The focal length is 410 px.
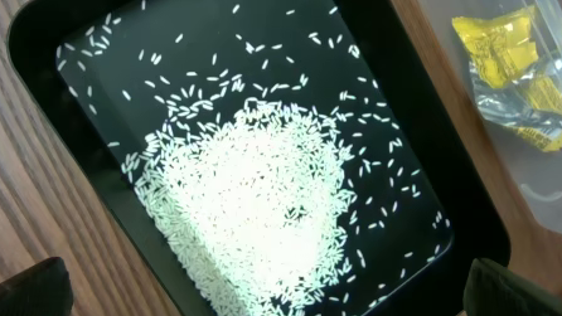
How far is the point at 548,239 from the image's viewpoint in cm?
32.5

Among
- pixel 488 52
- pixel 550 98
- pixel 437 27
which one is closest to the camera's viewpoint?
pixel 550 98

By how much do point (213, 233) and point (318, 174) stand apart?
0.245ft

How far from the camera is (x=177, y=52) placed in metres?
0.23

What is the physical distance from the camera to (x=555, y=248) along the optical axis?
1.073 feet

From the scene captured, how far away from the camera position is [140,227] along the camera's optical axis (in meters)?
0.23

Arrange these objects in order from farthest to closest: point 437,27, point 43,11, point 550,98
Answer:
point 437,27 → point 550,98 → point 43,11

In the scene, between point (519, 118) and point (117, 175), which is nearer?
point (117, 175)

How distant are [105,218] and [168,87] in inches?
3.30

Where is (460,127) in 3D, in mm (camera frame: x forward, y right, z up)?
(296, 129, 22)

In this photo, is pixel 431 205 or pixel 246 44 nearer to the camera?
pixel 246 44

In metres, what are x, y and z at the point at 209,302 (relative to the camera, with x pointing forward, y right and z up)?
(0.251, -0.043, -0.087)

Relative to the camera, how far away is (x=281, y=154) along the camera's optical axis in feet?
0.84

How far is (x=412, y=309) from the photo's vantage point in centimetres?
27.2

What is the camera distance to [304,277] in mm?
267

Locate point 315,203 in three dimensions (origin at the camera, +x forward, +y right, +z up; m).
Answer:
(0.264, 0.022, -0.029)

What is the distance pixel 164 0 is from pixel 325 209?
161 millimetres

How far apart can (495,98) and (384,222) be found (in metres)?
0.11

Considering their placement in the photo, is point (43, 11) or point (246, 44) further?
point (246, 44)

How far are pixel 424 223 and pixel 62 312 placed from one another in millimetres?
246

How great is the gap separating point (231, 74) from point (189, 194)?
76mm

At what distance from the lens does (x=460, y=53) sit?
0.881 ft

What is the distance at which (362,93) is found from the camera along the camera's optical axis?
0.27 m
